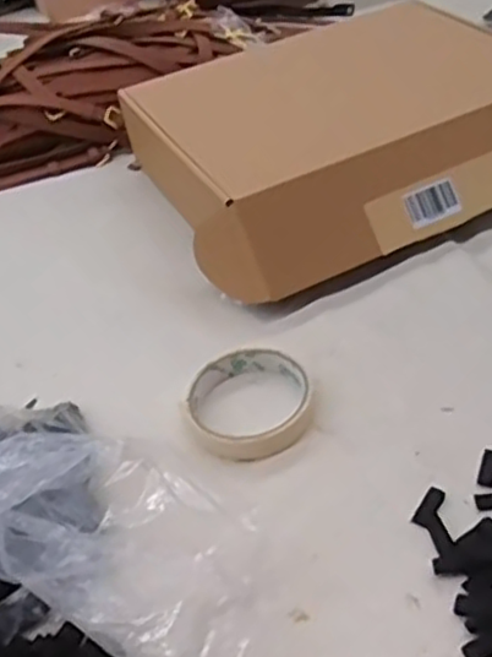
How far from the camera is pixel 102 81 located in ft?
2.733

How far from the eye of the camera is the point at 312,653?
397 millimetres

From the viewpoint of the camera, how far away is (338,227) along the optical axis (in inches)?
23.96

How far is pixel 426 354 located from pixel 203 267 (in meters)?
0.192

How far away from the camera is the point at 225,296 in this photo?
0.630m

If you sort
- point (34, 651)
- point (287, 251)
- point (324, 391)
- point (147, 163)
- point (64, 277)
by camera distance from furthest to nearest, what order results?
point (147, 163), point (64, 277), point (287, 251), point (324, 391), point (34, 651)

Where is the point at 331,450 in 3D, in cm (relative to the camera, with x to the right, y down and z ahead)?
(5.6, 7.9, 50.0)

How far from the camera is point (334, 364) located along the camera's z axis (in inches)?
21.68

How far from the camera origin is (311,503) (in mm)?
472

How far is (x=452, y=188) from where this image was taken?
634 millimetres

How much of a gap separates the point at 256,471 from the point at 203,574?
0.444 feet

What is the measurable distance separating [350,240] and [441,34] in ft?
1.017

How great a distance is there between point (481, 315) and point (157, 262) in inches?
11.44

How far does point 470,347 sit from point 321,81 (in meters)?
0.359

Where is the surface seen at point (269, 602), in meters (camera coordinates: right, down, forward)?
(0.012, 0.128, 0.369)

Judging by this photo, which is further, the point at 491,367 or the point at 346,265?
the point at 346,265

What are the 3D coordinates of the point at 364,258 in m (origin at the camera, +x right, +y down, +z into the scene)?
(0.095, -0.057, 0.610)

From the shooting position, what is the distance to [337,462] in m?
0.493

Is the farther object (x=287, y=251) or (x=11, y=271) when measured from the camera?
(x=11, y=271)

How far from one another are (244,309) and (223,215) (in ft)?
0.253

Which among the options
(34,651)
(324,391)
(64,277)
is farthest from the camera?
(64,277)

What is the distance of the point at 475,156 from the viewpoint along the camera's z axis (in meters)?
0.646

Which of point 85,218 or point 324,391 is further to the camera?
point 85,218
